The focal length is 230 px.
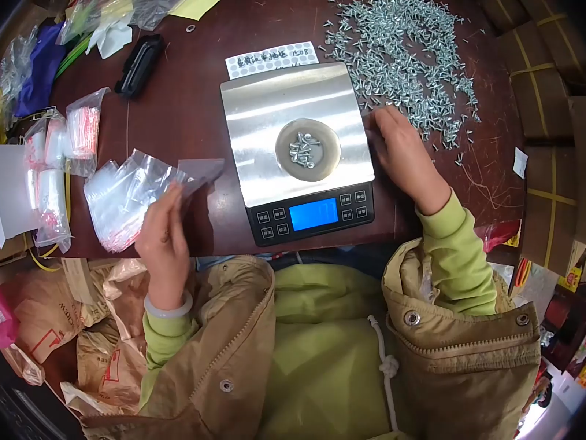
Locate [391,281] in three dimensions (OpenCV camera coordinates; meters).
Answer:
(0.105, 0.065, 0.216)

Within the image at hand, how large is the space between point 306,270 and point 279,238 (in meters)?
0.061

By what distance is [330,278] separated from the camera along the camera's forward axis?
1.022ft

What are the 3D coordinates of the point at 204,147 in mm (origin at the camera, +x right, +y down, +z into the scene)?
(-117, -97, 274)

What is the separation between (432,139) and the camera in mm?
285

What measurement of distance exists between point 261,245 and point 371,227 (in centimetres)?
15.6

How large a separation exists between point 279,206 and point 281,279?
10.4 centimetres

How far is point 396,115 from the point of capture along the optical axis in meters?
0.229

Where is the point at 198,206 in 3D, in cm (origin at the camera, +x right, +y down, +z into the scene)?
(-13.1, -1.8, 29.2)

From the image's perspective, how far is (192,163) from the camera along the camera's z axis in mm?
277

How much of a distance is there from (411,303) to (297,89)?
35.07 inches

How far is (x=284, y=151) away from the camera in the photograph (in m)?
0.237

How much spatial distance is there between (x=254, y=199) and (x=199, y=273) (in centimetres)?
23.4

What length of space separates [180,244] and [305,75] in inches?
30.41

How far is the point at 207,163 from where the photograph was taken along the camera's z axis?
10.89 inches

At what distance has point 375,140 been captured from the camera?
26.0 centimetres

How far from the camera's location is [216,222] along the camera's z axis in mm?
295

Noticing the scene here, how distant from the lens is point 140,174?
27.2 cm
